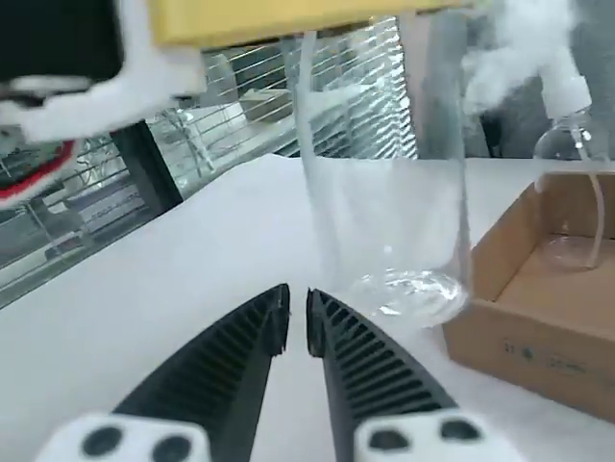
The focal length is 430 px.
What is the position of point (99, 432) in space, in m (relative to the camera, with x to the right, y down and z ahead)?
(-0.036, 0.033, 0.072)

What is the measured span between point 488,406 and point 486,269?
87mm

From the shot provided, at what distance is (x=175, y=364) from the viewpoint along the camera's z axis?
0.094m

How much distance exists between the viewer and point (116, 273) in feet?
1.682

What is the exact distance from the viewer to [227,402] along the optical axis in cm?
8.6

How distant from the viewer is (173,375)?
9.0 centimetres

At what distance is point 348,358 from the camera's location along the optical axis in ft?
0.333

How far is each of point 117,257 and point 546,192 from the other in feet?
1.601

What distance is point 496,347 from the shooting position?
231 millimetres

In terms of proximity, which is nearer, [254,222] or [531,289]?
[531,289]

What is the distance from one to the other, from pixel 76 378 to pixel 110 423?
346 mm

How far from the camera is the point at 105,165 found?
26.83 inches

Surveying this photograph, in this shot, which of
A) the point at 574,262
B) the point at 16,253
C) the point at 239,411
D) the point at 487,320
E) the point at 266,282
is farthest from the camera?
the point at 16,253

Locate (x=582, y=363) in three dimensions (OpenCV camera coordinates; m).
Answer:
(0.120, 0.060, 0.197)

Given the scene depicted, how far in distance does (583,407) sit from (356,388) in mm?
178

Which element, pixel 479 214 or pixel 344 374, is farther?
pixel 479 214

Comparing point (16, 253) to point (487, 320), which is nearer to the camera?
point (487, 320)

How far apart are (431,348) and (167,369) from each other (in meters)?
0.211

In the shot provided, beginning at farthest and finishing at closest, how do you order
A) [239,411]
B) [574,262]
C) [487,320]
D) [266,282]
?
[266,282], [574,262], [487,320], [239,411]

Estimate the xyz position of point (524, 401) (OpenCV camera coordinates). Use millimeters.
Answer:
(107, 88, 225)

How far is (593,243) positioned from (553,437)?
0.488 ft

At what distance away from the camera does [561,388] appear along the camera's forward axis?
0.700ft

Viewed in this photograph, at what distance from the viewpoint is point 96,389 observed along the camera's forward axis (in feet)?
1.122
